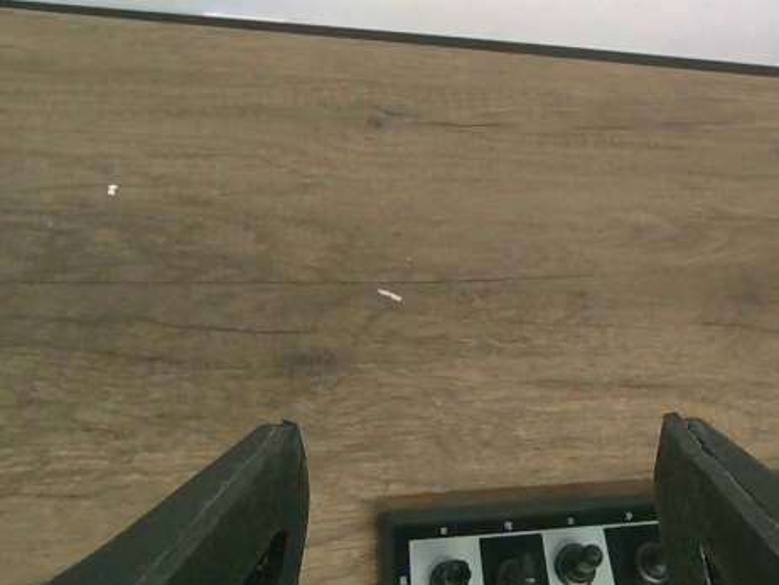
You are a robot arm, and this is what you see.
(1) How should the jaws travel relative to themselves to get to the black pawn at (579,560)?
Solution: right: 1.8 in; down: 8.0 in; forward: 5.5 in
